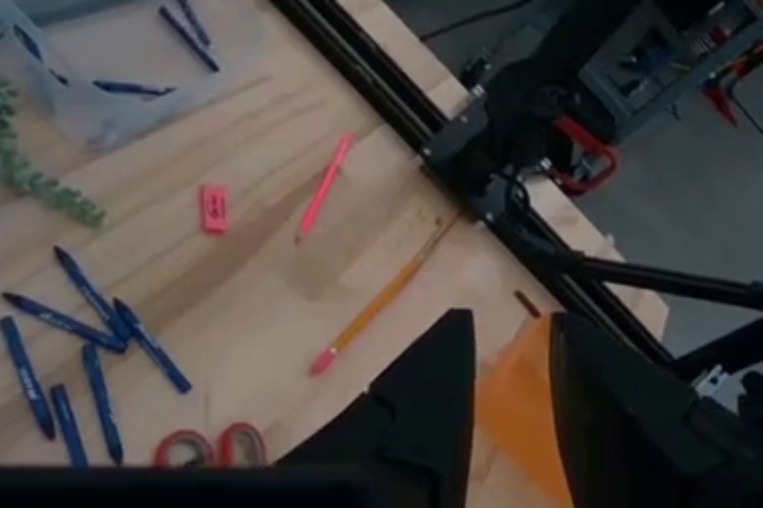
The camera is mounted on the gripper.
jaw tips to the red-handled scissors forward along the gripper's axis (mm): 289
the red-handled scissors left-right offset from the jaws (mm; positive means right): -206
